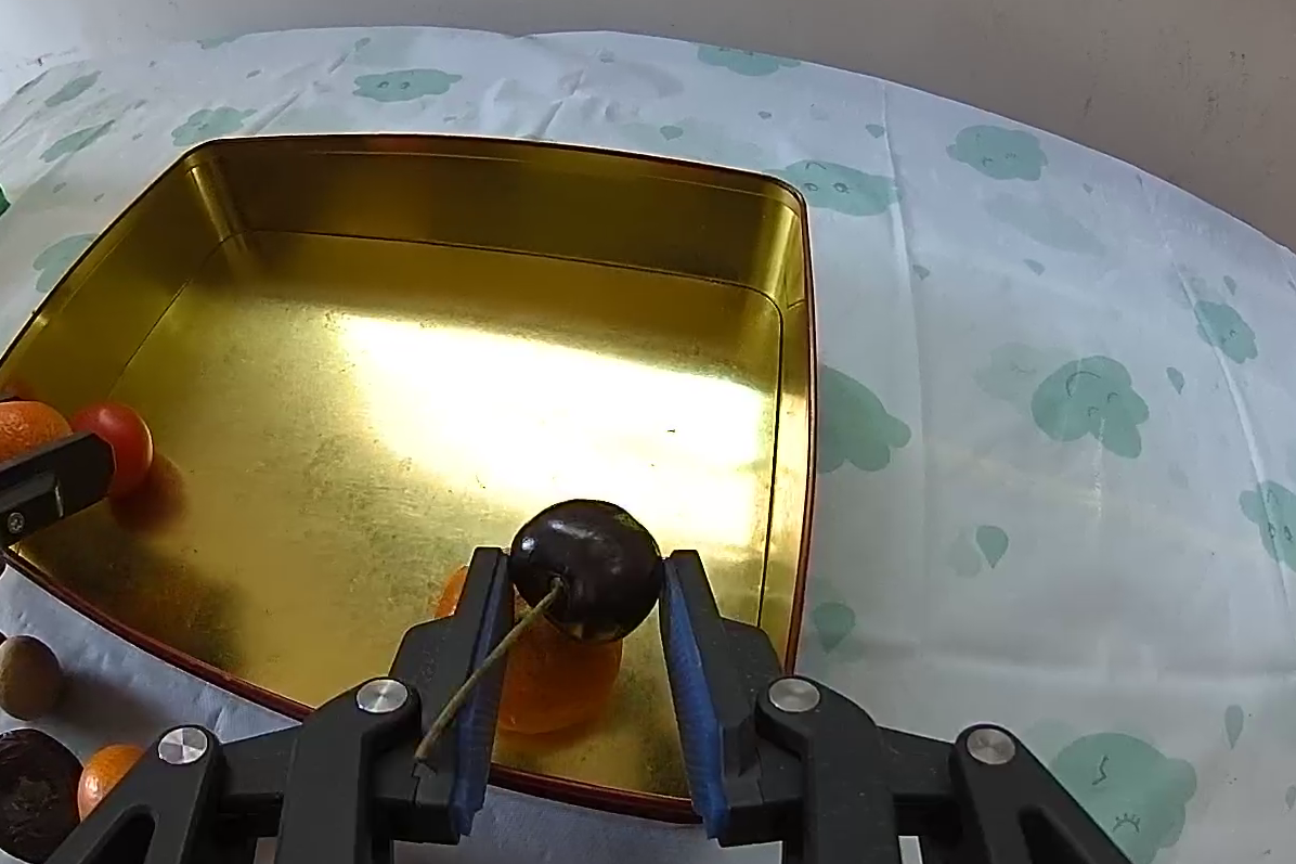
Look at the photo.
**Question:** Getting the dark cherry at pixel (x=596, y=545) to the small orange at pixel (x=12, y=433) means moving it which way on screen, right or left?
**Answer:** left

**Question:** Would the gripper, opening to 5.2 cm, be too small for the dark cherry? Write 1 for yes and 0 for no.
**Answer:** 0

